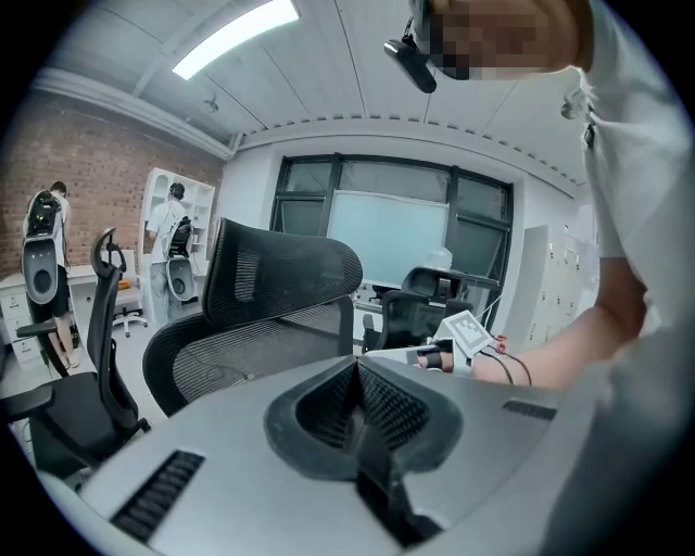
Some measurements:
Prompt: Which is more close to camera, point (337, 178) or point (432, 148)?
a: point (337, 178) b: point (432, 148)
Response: b

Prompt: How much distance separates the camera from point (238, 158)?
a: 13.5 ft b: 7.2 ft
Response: b

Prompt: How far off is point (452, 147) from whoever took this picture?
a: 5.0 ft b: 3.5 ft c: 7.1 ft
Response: a

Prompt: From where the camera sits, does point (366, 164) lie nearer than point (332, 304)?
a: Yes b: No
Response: b

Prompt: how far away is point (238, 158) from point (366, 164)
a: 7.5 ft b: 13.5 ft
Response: a

